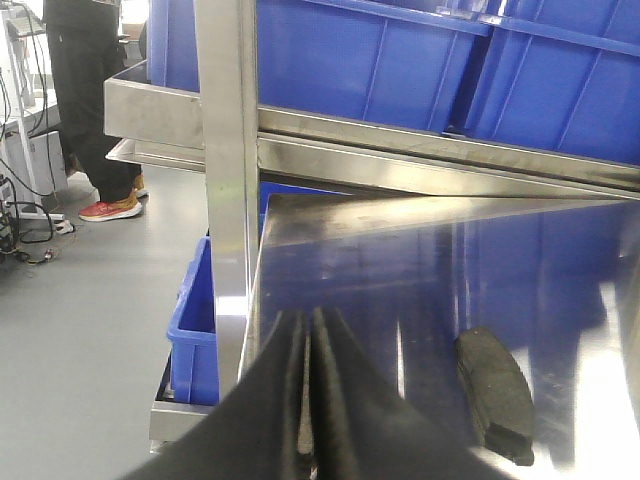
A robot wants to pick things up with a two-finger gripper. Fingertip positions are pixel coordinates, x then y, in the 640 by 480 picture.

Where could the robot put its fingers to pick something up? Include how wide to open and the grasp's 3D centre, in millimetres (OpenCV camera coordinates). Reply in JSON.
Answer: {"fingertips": [[434, 392], [558, 387]], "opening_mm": 85, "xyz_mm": [122, 112, 324]}

